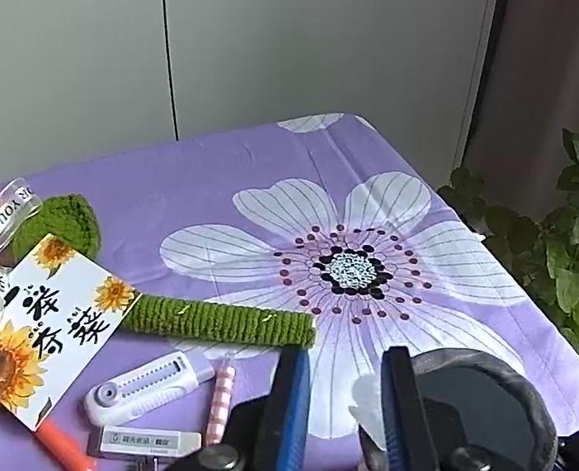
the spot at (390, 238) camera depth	379mm.
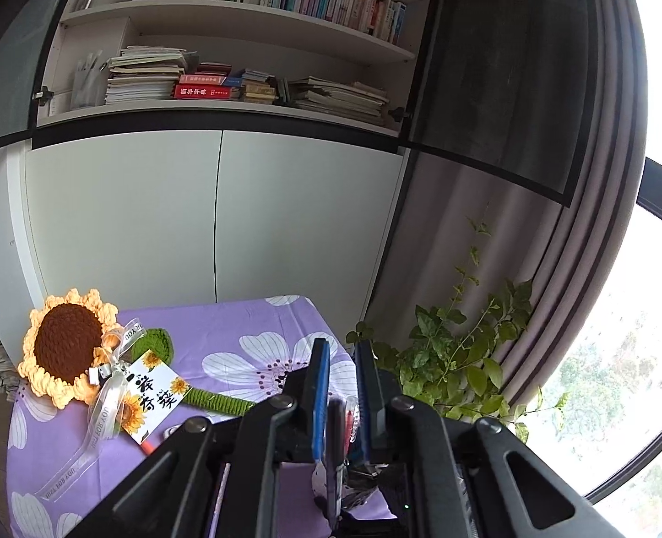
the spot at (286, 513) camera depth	208mm.
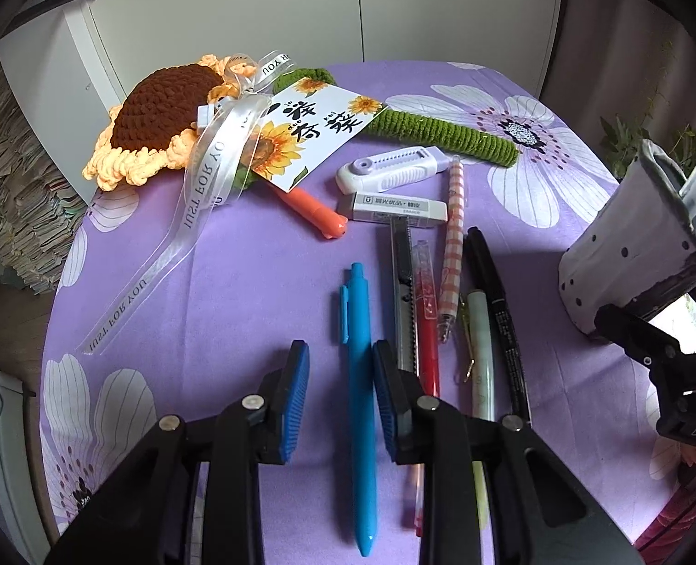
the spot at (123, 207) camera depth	200mm.
